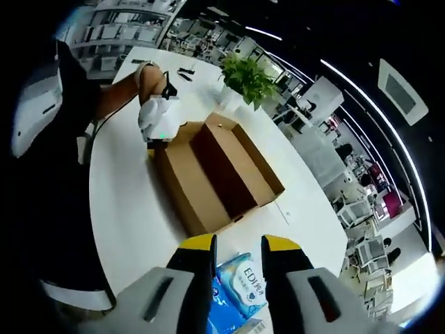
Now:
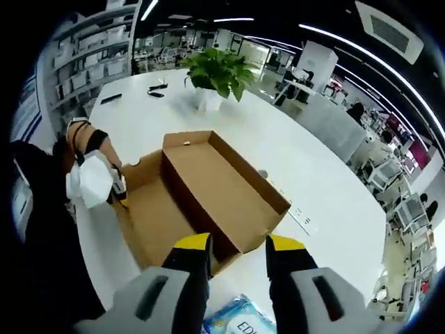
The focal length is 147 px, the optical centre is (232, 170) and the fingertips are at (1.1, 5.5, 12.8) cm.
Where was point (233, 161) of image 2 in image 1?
[249, 149]
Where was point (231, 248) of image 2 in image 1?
[248, 201]
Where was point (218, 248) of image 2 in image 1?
[232, 207]
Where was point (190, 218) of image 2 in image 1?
[212, 182]
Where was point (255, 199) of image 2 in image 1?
[261, 178]
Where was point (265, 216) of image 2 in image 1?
[267, 191]
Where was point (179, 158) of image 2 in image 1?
[216, 133]
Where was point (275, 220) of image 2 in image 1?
[273, 196]
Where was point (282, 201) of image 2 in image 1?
[279, 184]
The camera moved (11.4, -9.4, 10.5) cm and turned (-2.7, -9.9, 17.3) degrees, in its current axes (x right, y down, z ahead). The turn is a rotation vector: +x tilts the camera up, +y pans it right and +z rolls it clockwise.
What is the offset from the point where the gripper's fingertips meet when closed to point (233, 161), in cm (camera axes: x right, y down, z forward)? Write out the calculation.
In image 1: (249, 149)
Lens distortion: small
Without the rotation = (249, 149) rotated by (2.7, 9.9, -17.3) degrees = (267, 133)
Parallax in x = 267 - 233 = 34 px
Pixels from centre = 267 - 232 = 35 px
Depth = (focal length × move right - pixels from centre × move ahead) / parallax = (147 × 11.4 - 35 × 10.5) / 34 = (1675.8 - 367.5) / 34 = 1308.3 / 34 = 38.5 cm
Right of the camera ≈ 0.1 cm
Down from the camera ≈ -2.2 cm
From the fingertips = (right, down, depth) - fingertips = (0.1, -2.2, 38.5) - (1.1, 5.5, 12.8) = (-1.0, -7.7, 25.7) cm
If I closed now, would that point be between the fingertips? no
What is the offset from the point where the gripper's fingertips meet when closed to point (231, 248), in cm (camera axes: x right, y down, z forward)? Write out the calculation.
In image 1: (248, 201)
Lens distortion: too large to triangulate
Depth ≈ 22.5 cm
Right of the camera ≈ -0.3 cm
Down from the camera ≈ 13.3 cm
From the fingertips = (right, down, depth) - fingertips = (-0.3, 13.3, 22.5) - (1.1, 5.5, 12.8) = (-1.4, 7.8, 9.7) cm
If I closed now, would that point be between the fingertips? no
